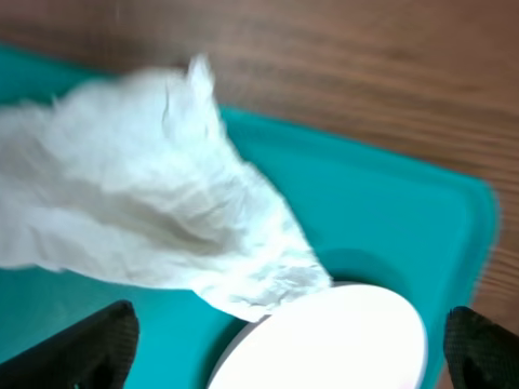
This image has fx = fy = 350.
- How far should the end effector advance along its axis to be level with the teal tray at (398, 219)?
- 159 millimeters
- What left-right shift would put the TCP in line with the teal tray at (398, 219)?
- 80 millimeters right
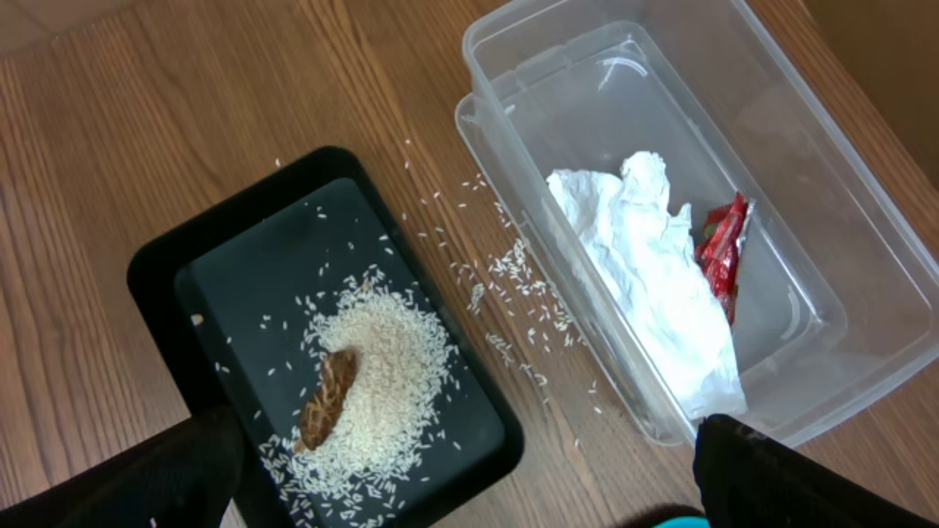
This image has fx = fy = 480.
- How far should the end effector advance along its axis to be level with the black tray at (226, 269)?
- 266 millimeters
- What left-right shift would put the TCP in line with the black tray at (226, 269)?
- 194 millimeters left
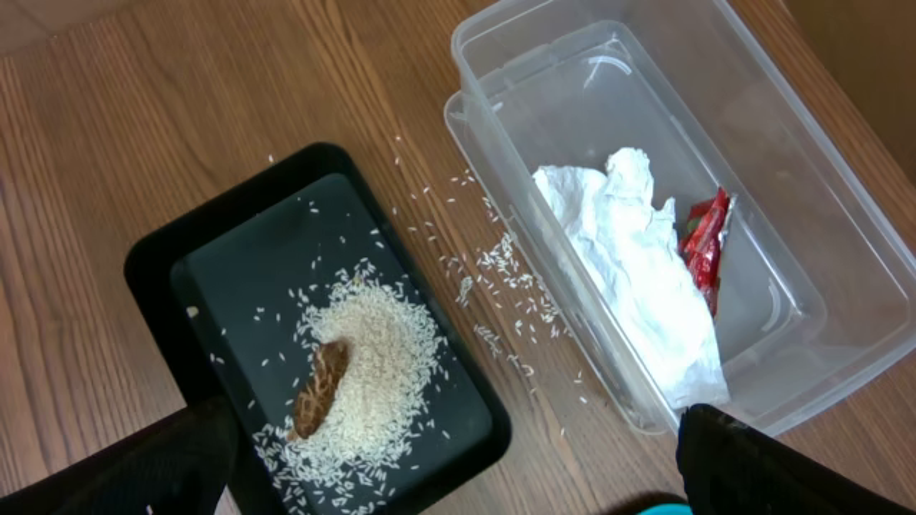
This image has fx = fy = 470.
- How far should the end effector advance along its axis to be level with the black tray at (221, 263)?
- 266 millimeters
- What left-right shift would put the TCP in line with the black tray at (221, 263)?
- 194 millimeters left
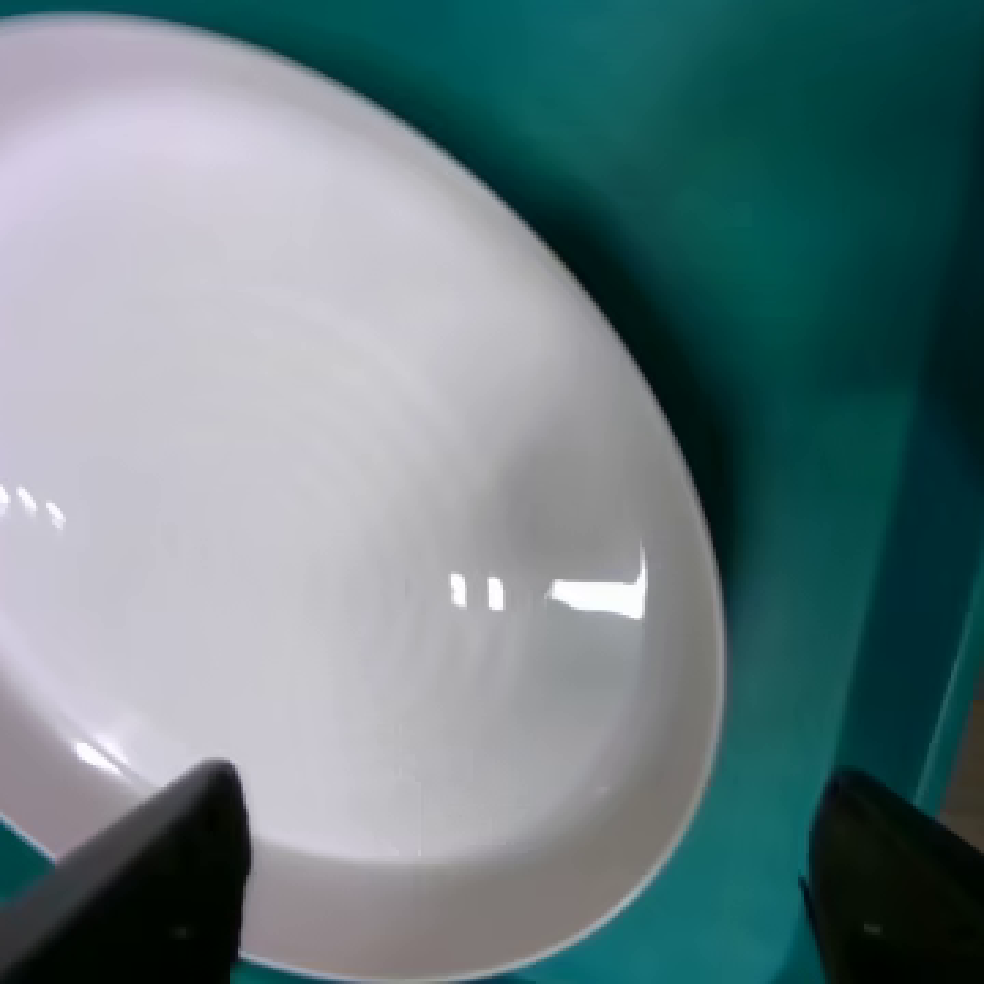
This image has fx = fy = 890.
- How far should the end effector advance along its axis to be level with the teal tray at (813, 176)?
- 59 millimeters
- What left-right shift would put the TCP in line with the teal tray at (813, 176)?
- 39 millimeters right
